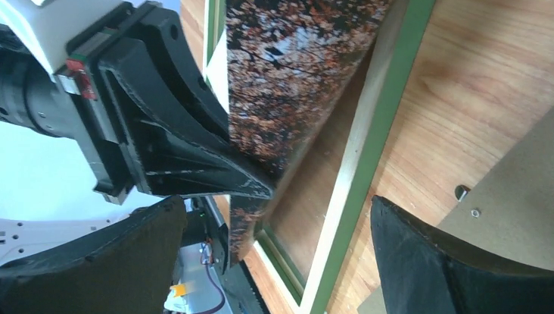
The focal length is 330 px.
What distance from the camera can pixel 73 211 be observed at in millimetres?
833

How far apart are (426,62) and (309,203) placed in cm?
16.9

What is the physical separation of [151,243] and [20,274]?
0.053 meters

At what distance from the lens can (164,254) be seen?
0.406 feet

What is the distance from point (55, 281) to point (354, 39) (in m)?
0.124

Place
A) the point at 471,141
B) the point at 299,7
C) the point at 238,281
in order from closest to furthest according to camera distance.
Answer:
the point at 299,7, the point at 471,141, the point at 238,281

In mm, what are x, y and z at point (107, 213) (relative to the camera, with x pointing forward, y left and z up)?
(875, 453, -151)

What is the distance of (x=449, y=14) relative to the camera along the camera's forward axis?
166 mm

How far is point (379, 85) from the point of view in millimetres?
191

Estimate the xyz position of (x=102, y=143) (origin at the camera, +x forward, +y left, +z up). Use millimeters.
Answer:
(178, 94, 7)

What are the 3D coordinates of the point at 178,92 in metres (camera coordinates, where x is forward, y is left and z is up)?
(0.186, 0.055, 0.036)

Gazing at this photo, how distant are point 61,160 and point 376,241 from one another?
817mm

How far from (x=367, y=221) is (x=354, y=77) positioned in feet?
0.351

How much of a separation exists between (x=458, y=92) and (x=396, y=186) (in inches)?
2.83

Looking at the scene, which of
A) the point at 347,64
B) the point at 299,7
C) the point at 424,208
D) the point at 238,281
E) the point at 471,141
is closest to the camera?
the point at 299,7

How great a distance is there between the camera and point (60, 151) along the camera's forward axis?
0.741 metres

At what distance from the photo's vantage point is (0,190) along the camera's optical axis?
2.410 ft

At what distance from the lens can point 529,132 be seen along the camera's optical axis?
0.440ft

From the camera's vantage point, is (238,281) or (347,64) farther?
(238,281)

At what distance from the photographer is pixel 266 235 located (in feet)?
1.301

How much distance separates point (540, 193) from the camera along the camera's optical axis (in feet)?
0.429

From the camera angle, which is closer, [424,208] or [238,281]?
[424,208]

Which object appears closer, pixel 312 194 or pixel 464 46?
pixel 464 46
